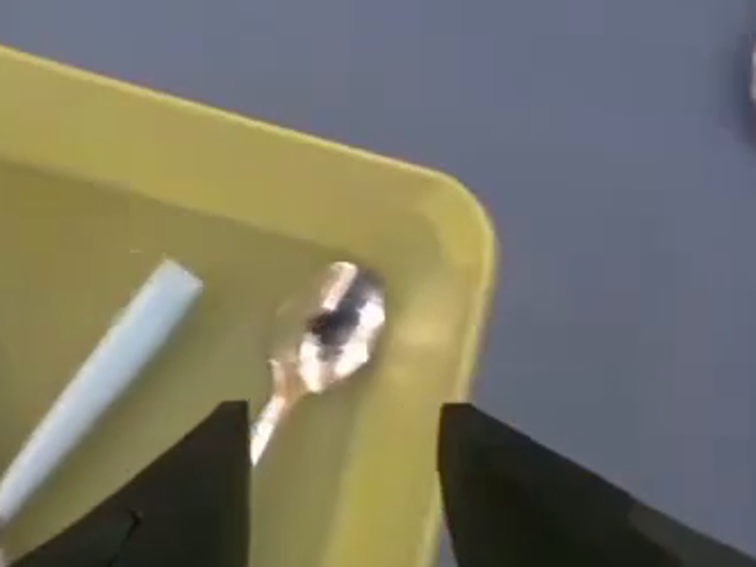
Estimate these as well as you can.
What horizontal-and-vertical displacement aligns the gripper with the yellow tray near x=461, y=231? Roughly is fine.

34 mm right; 10 mm up

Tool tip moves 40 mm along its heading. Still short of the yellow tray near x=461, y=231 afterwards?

yes

